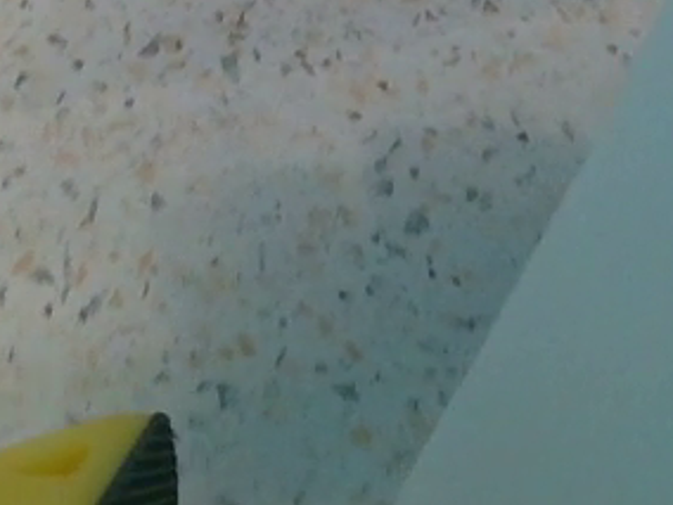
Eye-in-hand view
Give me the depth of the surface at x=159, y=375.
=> roughly 13.3 cm
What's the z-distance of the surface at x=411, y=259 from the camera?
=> roughly 13.7 cm
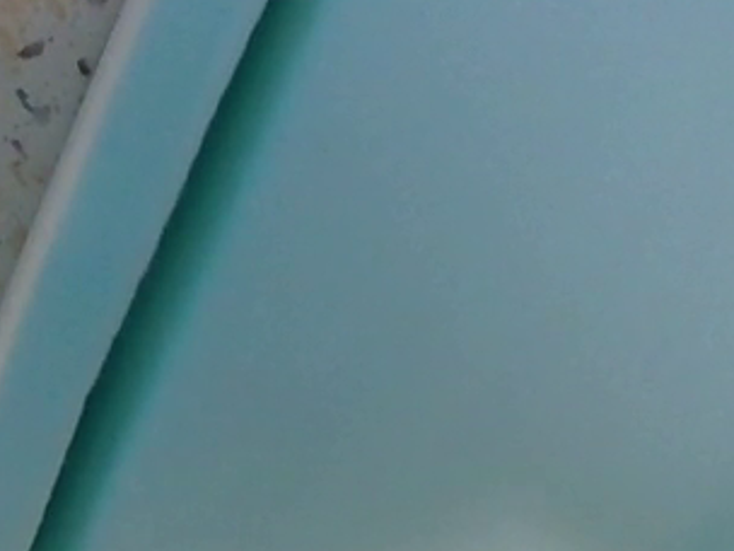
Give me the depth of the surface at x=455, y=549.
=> roughly 9.5 cm
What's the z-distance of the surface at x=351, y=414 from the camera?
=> roughly 8.7 cm
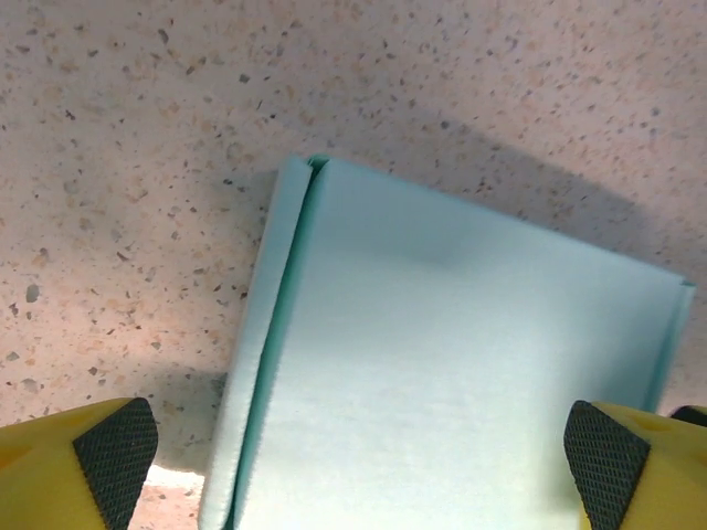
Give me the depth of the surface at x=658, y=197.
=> roughly 20.3 cm
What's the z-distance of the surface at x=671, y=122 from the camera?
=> roughly 19.9 cm
